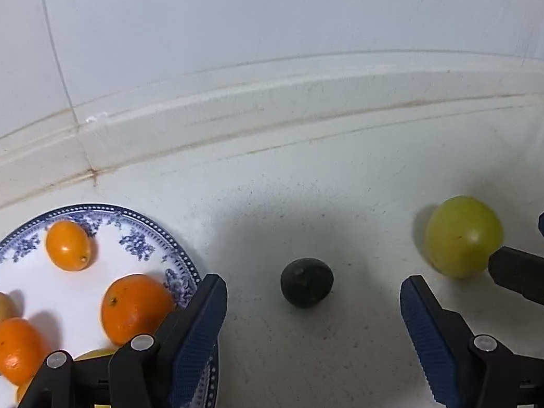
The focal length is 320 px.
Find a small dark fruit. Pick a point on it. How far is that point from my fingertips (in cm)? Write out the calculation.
Where the fingertips would meet: pixel (313, 281), depth ≈ 13.1 cm
Small dark fruit: pixel (307, 282), depth ≈ 16.1 cm
Forward = object depth − fingertip depth = 16.1 − 13.1 = 3.0 cm
Right of the fingertips ≈ -0.3 cm
Down from the fingertips ≈ 0.9 cm
Total distance = √(forward² + right² + down²) = √(3.0² + (-0.3)² + 0.9²) = 3.1 cm
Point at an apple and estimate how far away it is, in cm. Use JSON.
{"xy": [463, 243], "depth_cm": 16.5}
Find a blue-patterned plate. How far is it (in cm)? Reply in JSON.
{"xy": [146, 240], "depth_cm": 18.4}
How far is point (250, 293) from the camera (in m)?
0.178
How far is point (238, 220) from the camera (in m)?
0.217
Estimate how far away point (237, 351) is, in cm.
15.3
